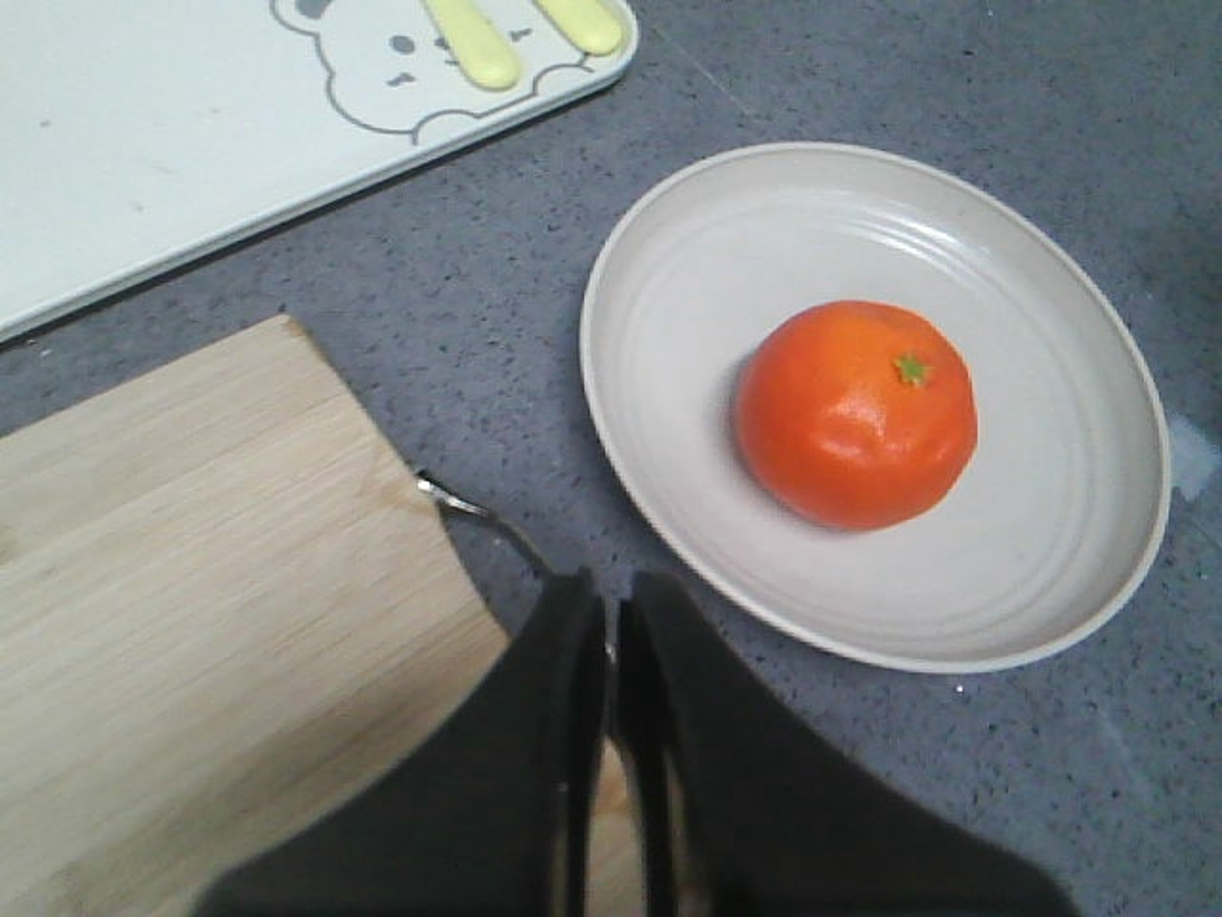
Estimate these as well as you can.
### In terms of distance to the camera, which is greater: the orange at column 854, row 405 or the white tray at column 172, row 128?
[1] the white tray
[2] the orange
1

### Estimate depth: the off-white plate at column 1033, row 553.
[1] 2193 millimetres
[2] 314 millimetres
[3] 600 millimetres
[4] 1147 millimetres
2

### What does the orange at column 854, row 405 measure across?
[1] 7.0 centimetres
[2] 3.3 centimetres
1

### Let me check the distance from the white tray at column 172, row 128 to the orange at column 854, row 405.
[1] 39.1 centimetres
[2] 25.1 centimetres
2

